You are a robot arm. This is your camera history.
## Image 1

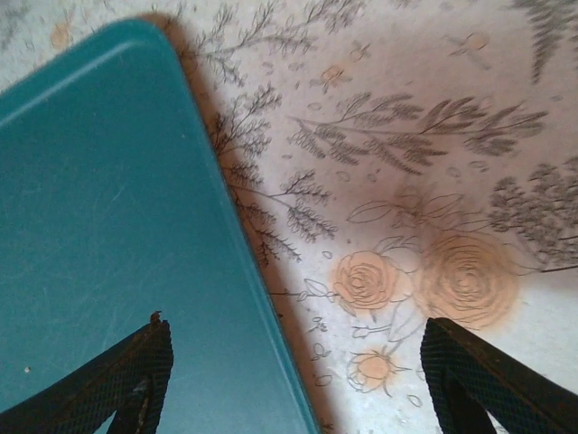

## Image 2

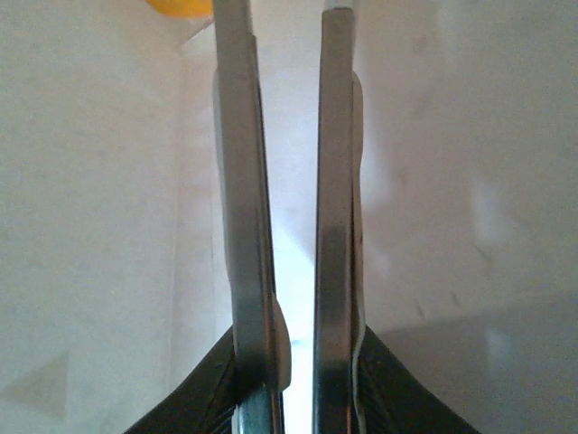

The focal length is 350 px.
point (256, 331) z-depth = 7.6 cm
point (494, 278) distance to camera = 15.2 cm
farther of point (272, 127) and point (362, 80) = Point (272, 127)
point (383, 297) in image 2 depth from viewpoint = 18.1 cm
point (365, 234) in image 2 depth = 18.1 cm
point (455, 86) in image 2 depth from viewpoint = 15.0 cm
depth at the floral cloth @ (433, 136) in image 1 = 15.3 cm
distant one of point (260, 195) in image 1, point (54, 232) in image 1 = Point (54, 232) in image 1
